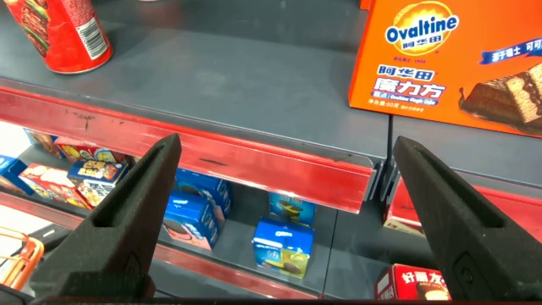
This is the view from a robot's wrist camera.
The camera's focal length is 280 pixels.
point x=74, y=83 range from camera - 28.3 centimeters
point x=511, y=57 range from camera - 17.3 centimeters
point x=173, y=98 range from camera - 26.0 centimeters
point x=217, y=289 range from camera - 60.5 centimeters
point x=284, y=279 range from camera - 55.2 centimeters
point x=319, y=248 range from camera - 59.1 centimeters
